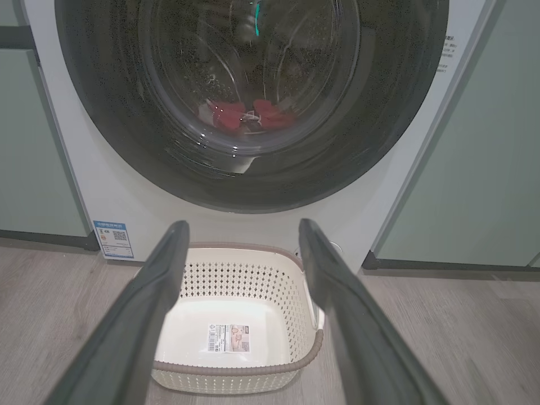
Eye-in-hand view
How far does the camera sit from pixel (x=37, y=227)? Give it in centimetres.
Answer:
59.0 centimetres
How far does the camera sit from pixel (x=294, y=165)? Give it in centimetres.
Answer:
47.1 centimetres
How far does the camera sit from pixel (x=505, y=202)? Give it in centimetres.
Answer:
59.5 centimetres
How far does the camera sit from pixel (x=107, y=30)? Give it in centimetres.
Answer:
35.2 centimetres
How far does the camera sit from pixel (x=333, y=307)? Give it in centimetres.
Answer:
7.3 centimetres
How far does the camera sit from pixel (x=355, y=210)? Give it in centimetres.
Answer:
56.8 centimetres
